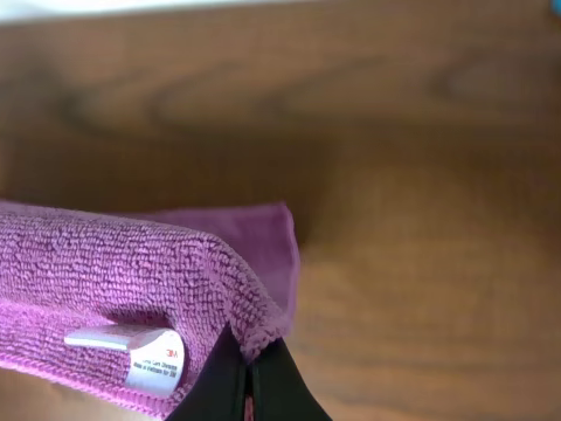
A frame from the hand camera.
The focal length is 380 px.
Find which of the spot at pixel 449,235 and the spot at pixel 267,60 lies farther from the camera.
The spot at pixel 267,60 sits farther back.
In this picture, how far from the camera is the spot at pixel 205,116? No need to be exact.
It's 32 cm away.
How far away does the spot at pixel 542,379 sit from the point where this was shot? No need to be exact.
Roughly 26 cm.
